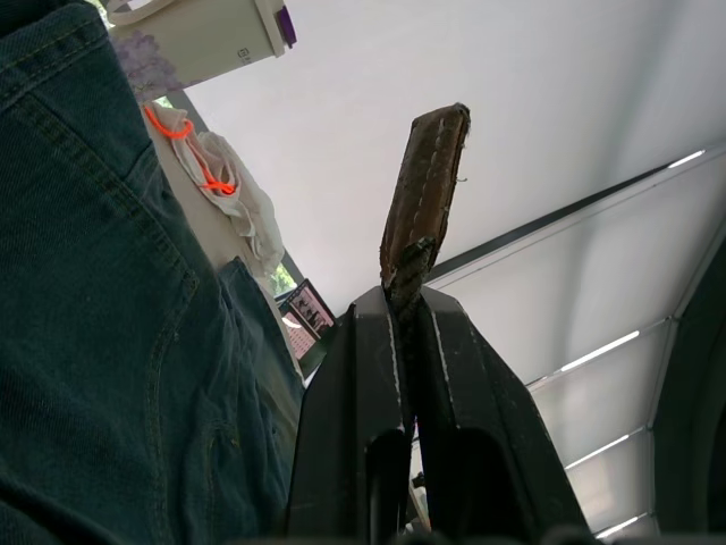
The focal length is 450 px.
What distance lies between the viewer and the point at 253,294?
1.891 feet

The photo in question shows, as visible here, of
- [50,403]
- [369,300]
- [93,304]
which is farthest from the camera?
[93,304]

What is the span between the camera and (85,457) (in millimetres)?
172

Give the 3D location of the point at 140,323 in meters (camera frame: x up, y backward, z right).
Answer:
(-0.027, -0.238, -0.120)

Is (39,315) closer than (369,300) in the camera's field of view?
No

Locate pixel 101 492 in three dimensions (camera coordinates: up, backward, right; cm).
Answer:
(-8.5, -17.2, -10.2)

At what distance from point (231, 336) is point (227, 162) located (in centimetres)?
40.6

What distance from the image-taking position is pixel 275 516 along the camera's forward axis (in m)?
0.307

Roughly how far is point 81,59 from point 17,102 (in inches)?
1.70

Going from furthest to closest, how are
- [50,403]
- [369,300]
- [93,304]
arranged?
[93,304], [50,403], [369,300]

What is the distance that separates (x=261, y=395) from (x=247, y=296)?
169mm

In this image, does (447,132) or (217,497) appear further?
(217,497)

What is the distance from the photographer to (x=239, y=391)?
1.145 ft

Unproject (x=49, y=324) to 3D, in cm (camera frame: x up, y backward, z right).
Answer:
(-2.1, -18.1, -12.9)

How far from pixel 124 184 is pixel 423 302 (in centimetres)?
20.7

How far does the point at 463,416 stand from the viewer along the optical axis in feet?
0.203

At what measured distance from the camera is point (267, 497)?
31.1 cm

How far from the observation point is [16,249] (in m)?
0.175

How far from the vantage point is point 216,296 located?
0.320 meters

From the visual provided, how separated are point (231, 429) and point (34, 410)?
162mm

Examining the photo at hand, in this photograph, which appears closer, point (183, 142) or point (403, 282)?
point (403, 282)

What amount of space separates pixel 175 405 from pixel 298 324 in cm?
88.4

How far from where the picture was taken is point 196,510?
22.3 centimetres
